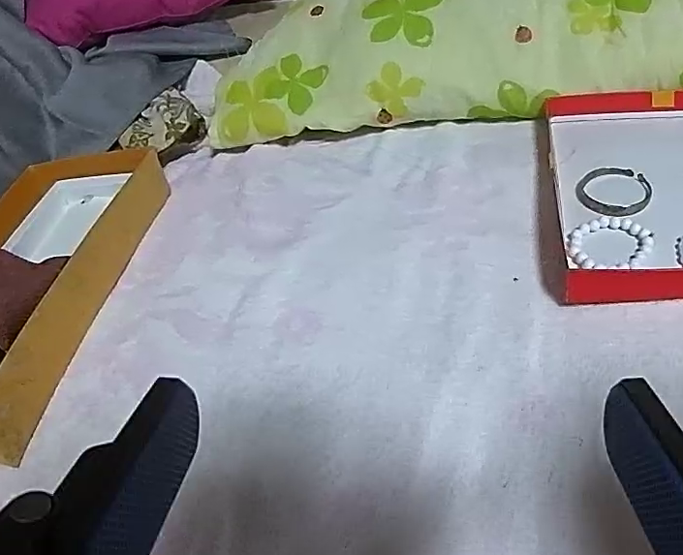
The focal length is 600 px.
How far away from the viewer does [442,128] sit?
2.057 ft

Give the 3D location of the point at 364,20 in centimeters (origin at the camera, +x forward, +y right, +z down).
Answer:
(63.8, 2.3, -29.4)

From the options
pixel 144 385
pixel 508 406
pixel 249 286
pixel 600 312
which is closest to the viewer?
pixel 508 406

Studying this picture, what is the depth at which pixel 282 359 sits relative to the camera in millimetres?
429

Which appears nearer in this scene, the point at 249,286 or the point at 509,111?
the point at 249,286

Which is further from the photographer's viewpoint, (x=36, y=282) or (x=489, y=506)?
(x=36, y=282)

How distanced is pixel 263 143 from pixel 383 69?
0.170 meters

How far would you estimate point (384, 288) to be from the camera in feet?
1.505

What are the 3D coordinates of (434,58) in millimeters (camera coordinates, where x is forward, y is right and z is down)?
(595, 97, -232)

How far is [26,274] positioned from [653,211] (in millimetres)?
567

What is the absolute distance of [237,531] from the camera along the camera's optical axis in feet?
1.112

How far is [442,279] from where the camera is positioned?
0.451 m

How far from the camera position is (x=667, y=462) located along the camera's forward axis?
0.084m

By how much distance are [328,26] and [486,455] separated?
0.532m

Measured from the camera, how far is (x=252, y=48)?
2.370 feet

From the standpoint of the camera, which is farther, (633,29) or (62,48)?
(62,48)

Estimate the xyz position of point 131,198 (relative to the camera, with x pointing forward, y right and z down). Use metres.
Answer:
(0.583, -0.218, -0.078)

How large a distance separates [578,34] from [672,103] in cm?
12.5

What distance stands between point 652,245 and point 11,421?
0.520 metres

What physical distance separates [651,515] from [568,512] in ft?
0.778

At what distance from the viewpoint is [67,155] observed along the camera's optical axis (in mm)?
706

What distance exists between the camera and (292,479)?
1.169 feet

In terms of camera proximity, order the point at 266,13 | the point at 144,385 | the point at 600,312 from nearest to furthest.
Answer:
1. the point at 600,312
2. the point at 144,385
3. the point at 266,13
